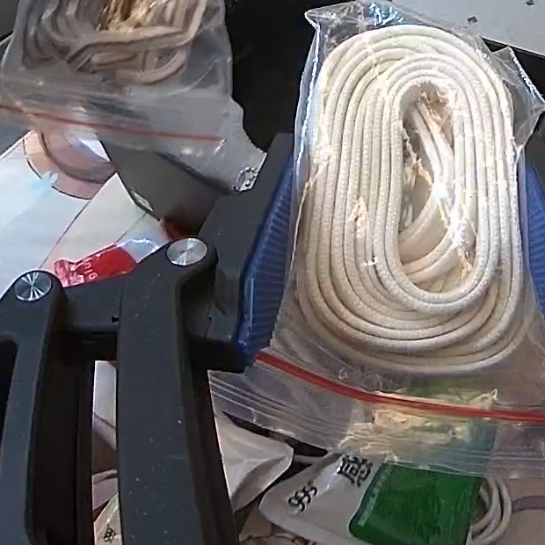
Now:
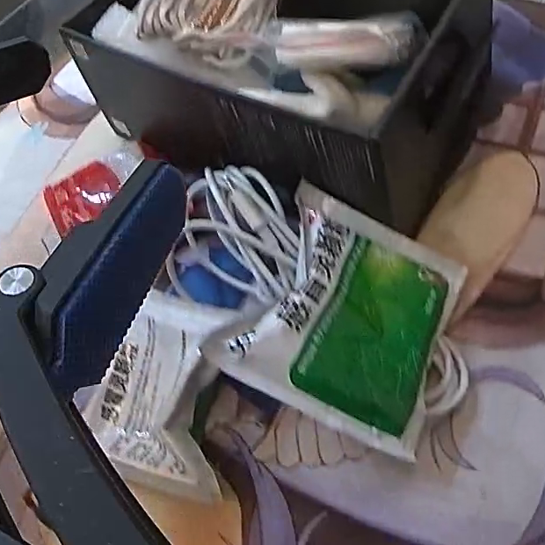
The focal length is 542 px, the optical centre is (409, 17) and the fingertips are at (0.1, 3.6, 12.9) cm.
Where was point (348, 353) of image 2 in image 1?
[405, 502]
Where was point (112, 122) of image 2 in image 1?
[130, 191]
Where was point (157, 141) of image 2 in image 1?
[184, 223]
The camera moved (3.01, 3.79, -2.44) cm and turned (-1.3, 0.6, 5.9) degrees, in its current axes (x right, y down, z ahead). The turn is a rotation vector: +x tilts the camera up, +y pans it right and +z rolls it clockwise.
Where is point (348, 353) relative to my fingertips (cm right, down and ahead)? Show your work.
In image 1: (405, 502)
Lens distortion: too large to triangulate
Estimated depth: about 13.7 cm
Right of the camera: about -1.8 cm
Down from the camera: about 10.0 cm
From the fingertips = (right, down, depth) - fingertips = (-1.8, 10.0, 13.7) - (0.1, 3.6, 12.9) = (-1.9, 6.4, 0.8) cm
Is that point where the fingertips would close? no
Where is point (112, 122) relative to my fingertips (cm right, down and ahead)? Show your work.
In image 1: (130, 191)
Lens distortion: too large to triangulate
Estimated depth: about 25.2 cm
Right of the camera: about -15.8 cm
Down from the camera: about 5.6 cm
From the fingertips = (right, down, depth) - fingertips = (-15.8, 5.6, 25.2) - (0.1, 3.6, 12.9) = (-15.9, 2.0, 12.3) cm
Is that point where the fingertips would close? no
